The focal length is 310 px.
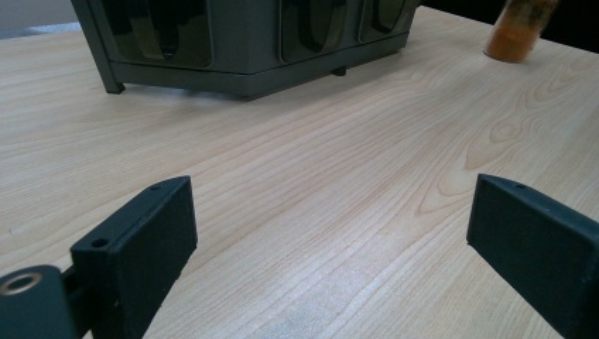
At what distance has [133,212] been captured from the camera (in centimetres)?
7.2

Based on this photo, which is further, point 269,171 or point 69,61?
point 69,61

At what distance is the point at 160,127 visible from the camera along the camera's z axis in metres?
0.261

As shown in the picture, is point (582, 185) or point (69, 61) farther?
point (69, 61)

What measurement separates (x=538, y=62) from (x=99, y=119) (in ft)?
1.874

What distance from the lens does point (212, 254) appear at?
17.0cm

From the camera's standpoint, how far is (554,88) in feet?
1.252

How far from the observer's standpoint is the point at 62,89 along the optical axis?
0.981 ft

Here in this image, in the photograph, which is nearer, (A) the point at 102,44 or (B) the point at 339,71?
(A) the point at 102,44

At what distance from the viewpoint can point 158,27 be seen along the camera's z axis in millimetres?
238

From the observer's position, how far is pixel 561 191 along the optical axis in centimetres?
23.1

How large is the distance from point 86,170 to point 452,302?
24.6 cm

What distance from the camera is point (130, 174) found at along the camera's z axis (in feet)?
0.706

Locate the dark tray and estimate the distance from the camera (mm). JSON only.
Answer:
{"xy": [240, 43], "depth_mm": 258}

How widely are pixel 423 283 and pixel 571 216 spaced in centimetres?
10.6

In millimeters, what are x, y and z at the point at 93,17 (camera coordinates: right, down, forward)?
(-169, -126, 251)

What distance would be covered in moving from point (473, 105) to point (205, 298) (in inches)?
12.82

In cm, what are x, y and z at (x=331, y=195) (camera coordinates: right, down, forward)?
(2.2, 1.7, 21.2)

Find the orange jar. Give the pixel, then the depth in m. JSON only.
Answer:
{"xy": [519, 27], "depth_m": 0.411}
